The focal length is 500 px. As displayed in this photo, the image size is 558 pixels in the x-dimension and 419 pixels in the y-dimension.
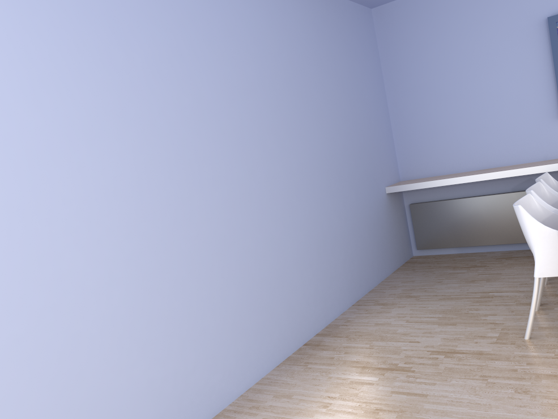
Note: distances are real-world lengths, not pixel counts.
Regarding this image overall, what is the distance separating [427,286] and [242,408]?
7.28 feet

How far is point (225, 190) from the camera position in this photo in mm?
3021

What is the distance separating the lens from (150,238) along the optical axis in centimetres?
251

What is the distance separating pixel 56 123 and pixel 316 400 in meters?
1.89

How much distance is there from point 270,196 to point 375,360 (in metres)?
1.25

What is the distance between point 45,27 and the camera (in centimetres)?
215

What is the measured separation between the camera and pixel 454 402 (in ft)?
7.93

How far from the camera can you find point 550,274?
9.33 feet

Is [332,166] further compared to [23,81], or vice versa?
[332,166]

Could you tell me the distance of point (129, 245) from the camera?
2.39 meters

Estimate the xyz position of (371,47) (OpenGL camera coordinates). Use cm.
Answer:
(96, 167, -521)

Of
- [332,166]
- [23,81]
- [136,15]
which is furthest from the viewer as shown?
[332,166]

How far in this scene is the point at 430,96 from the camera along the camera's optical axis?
5.15 meters

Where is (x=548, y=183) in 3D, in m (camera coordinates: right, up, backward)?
(2.23, 0.22, -4.15)

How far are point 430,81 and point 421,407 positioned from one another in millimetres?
3621

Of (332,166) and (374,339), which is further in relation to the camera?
(332,166)

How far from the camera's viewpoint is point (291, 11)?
12.8 ft

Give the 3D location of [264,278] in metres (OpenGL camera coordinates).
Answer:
(-0.10, -0.44, -3.25)

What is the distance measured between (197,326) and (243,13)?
2.07 metres

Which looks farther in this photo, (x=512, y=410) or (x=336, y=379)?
(x=336, y=379)

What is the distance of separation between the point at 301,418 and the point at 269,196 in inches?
56.5

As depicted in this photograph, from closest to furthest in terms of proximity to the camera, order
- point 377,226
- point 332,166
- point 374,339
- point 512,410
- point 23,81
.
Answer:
point 23,81, point 512,410, point 374,339, point 332,166, point 377,226

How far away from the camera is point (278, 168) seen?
3.52 meters
